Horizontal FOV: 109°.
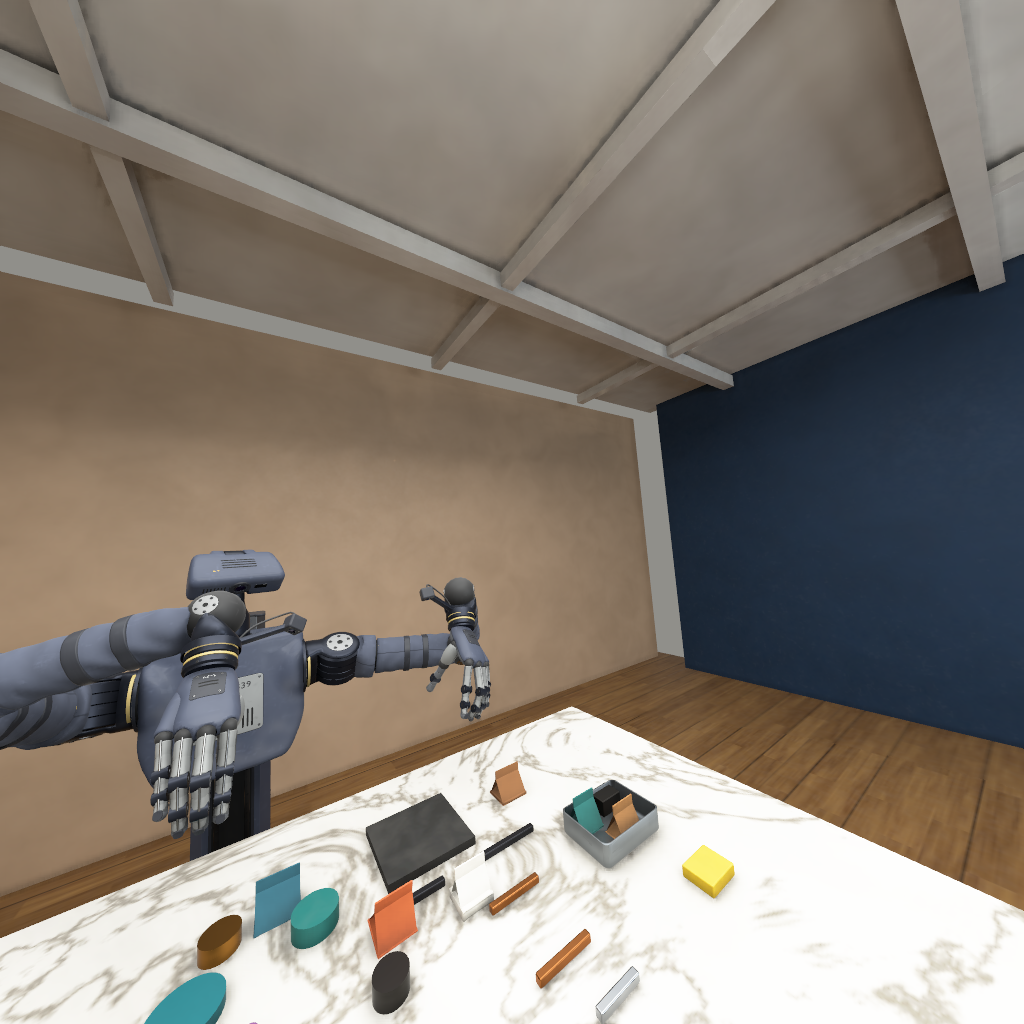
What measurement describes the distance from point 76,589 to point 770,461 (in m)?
4.909

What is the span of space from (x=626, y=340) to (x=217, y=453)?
285.3 centimetres

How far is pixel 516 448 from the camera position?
3612 mm

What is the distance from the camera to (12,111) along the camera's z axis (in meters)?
1.132

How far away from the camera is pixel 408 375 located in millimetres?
3063

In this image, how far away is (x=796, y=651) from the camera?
3.151m

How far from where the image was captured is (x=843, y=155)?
5.124ft

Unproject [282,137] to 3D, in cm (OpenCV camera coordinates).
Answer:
(-85.8, -140.0, 136.0)

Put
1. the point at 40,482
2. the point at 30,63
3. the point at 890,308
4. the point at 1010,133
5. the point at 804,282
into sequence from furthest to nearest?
the point at 890,308, the point at 804,282, the point at 40,482, the point at 1010,133, the point at 30,63

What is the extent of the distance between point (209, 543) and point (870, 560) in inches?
181.19

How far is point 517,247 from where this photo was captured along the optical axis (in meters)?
1.925

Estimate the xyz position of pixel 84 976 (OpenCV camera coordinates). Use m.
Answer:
(-0.511, 0.556, 0.435)

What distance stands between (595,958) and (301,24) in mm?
2189

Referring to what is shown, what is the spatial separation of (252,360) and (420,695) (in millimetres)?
2666

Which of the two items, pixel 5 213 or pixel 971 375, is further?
pixel 971 375

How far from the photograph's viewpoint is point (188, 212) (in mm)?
1620

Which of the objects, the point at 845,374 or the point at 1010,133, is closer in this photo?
the point at 1010,133

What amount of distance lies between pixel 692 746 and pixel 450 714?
1.772 m

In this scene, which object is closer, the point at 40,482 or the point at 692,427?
the point at 40,482

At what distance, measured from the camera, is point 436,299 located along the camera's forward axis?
2276 millimetres

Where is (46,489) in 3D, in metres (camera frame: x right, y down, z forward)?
(-2.392, -0.116, 1.868)

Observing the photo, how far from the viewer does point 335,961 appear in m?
0.433

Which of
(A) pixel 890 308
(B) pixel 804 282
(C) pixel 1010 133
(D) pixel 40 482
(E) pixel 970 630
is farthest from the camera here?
(A) pixel 890 308
